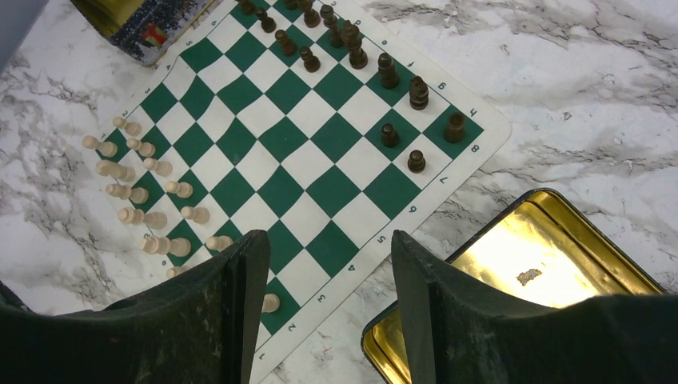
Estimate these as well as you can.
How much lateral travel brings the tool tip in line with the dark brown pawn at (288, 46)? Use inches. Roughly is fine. left 2 inches
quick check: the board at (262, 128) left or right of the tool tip left
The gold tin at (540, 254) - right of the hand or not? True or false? true
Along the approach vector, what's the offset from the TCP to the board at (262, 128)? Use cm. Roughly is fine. around 19 centimetres
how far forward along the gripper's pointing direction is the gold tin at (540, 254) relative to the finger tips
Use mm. around 53 millimetres
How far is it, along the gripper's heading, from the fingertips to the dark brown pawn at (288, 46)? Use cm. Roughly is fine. around 26 centimetres
